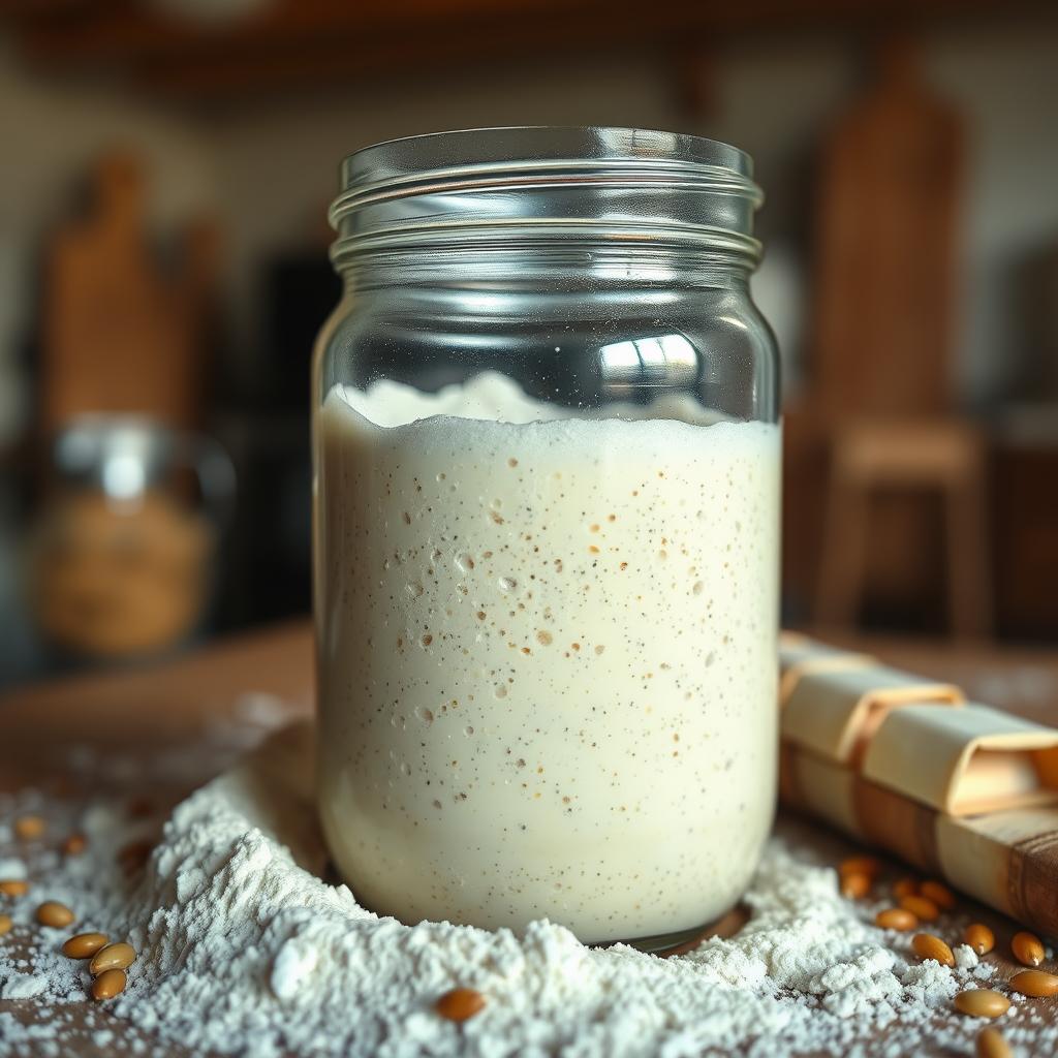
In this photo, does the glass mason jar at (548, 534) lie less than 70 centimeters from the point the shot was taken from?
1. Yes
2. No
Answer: 1. Yes
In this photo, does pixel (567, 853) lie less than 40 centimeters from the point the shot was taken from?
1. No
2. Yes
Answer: 2. Yes
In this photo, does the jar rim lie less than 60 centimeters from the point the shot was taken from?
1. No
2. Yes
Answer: 2. Yes
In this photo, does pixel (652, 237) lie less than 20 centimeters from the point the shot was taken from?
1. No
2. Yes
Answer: 1. No
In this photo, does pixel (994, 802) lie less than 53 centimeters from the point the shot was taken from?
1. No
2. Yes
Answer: 2. Yes
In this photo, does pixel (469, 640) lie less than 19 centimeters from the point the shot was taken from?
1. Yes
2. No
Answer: 2. No
